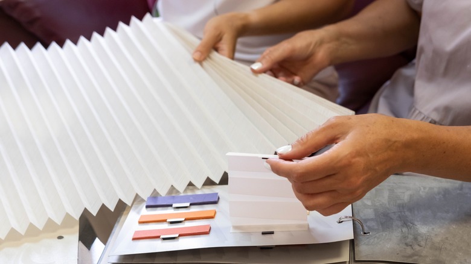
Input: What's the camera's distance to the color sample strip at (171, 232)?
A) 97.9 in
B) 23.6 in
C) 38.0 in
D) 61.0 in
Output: C
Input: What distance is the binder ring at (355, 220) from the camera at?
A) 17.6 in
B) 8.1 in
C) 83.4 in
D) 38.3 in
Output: D
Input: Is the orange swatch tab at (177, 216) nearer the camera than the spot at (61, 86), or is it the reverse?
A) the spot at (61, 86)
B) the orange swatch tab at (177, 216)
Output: B
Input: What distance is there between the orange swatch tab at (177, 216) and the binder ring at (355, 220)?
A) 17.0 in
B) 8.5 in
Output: B
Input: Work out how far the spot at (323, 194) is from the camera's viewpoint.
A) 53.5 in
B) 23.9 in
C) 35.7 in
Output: C
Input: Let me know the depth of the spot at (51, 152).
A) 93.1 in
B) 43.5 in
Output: B
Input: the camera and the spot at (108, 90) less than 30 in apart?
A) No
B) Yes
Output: A
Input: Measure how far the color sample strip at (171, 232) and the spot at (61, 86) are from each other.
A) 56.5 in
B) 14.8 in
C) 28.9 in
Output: B
